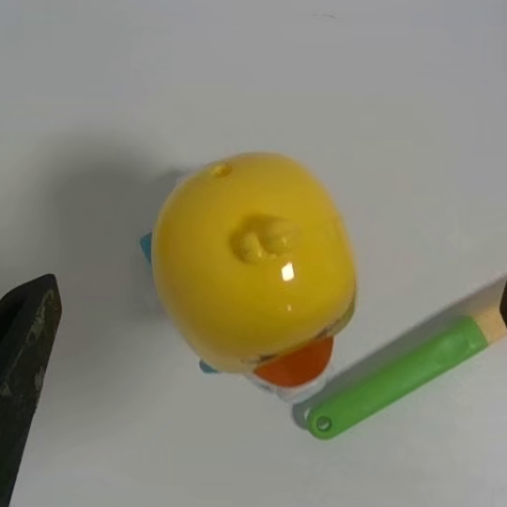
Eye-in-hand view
the yellow duck near (252, 259) measured width	4.6 cm
sensor-to-yellow duck near (252, 259) distance	12.7 cm
